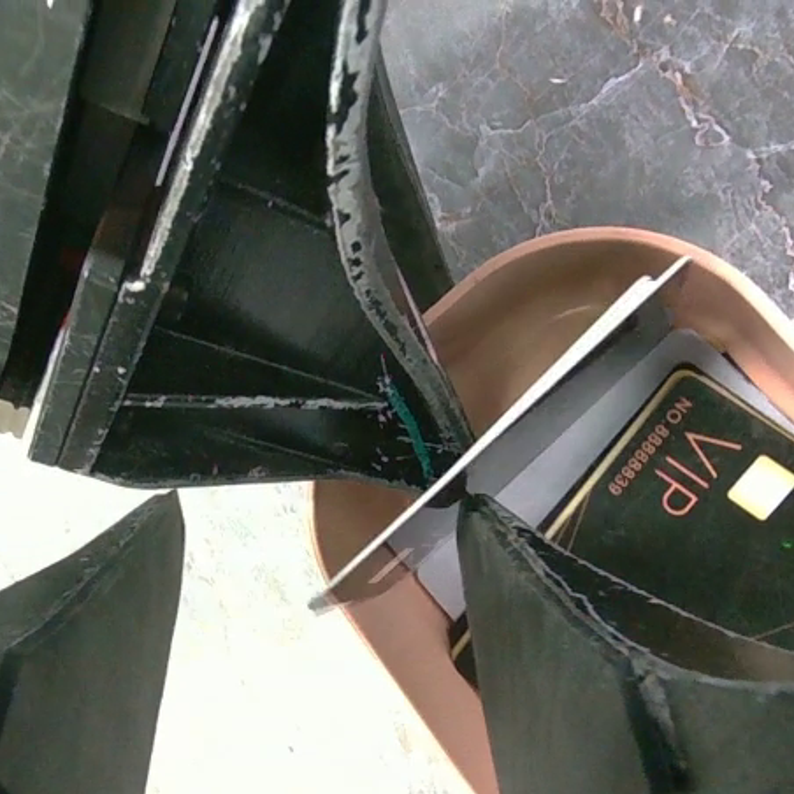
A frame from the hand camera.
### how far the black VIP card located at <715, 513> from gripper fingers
7.9 cm

